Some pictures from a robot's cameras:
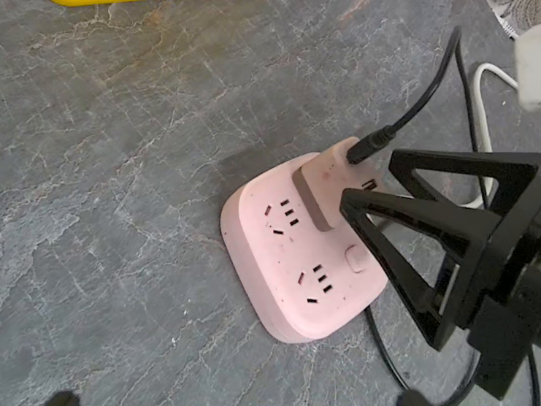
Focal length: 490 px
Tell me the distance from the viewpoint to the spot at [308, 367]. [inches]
12.7 in.
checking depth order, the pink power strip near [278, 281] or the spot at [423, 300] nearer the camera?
The spot at [423, 300].
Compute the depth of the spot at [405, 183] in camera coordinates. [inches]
11.2 in.
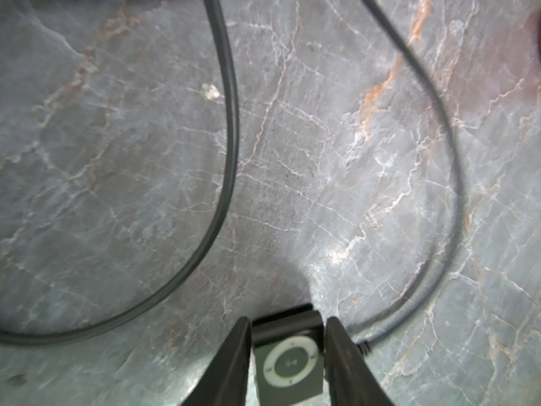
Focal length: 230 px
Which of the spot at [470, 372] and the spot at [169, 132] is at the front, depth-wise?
The spot at [169, 132].
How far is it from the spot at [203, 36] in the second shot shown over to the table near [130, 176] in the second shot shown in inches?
2.3 in.
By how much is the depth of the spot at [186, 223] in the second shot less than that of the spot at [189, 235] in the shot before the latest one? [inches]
8.2 in.
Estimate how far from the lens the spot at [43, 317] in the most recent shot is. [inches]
3.5 in.
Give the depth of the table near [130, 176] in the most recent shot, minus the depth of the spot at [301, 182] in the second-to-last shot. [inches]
-8.7 in.
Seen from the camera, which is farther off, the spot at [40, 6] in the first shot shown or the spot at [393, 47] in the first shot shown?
The spot at [393, 47] in the first shot shown.
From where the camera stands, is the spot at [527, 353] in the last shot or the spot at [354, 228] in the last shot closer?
The spot at [354, 228] in the last shot.
